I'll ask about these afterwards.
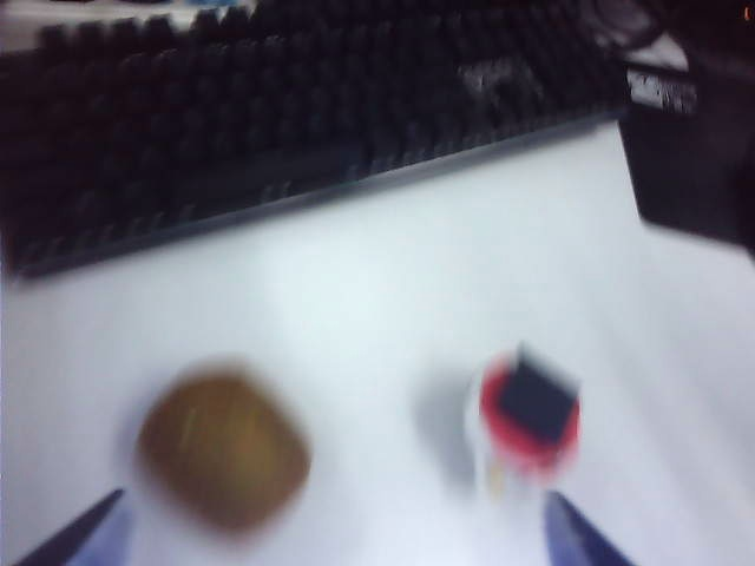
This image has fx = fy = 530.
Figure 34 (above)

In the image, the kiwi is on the left.
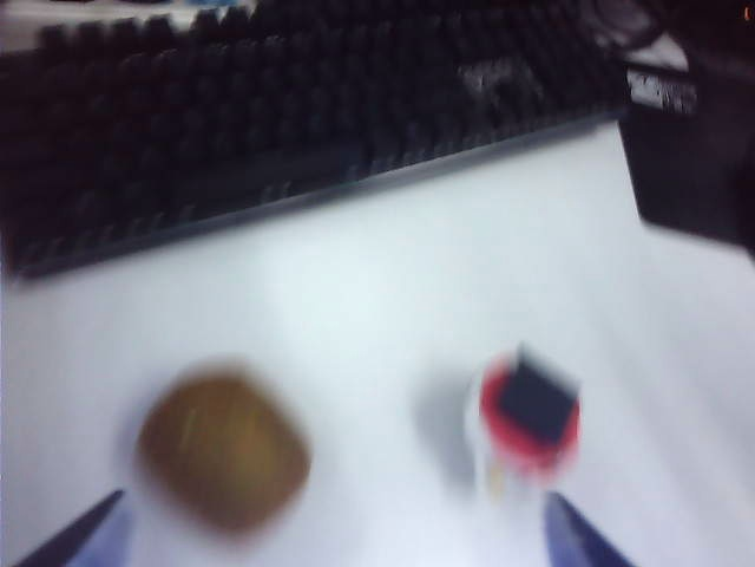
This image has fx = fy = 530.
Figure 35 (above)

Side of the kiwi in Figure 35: left.
